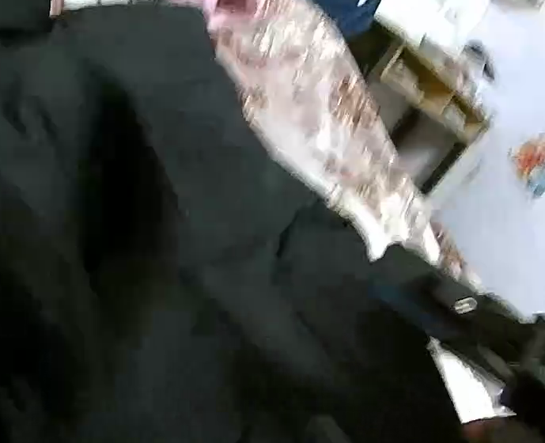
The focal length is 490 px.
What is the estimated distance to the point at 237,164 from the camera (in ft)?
1.06

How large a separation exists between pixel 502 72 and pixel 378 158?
67.25 inches

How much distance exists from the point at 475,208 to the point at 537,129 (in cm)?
52.4

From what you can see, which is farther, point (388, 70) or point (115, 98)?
point (388, 70)

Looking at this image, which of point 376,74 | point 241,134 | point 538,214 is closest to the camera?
point 241,134

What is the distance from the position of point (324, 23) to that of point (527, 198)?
1.48 m

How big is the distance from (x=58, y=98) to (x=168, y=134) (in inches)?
3.04

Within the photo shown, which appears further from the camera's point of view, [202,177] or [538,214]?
[538,214]

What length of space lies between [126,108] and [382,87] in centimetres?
131.0

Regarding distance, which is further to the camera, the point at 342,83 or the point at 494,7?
the point at 494,7

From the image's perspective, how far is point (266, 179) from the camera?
32.6cm

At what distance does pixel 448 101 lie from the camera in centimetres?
181.5

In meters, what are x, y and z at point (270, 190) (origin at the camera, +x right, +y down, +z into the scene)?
(-0.001, -0.020, 0.322)

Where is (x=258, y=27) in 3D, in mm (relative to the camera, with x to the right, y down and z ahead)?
(-11, -479, 1150)

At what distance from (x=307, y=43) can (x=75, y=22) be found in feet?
2.82

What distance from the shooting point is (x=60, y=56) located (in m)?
0.33

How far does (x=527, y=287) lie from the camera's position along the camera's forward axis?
210.3 cm

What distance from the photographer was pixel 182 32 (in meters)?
0.39

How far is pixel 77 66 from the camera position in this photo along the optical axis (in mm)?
329

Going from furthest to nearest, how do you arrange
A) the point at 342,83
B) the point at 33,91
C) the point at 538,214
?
the point at 538,214
the point at 342,83
the point at 33,91

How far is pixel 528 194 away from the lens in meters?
2.14

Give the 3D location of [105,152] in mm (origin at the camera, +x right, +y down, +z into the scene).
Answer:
(-99, -43, 282)

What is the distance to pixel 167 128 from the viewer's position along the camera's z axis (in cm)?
31.2
